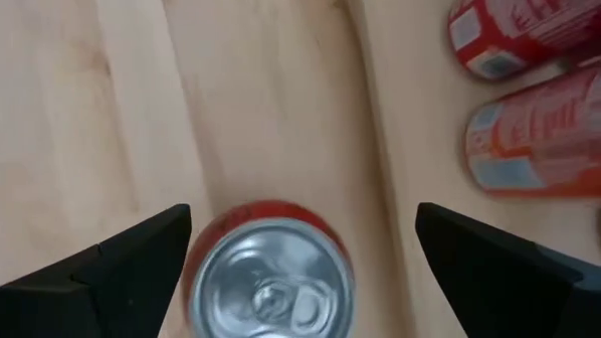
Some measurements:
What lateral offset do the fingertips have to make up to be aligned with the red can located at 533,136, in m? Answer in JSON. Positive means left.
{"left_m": -0.11}
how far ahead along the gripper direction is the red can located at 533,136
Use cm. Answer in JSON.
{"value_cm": 5}
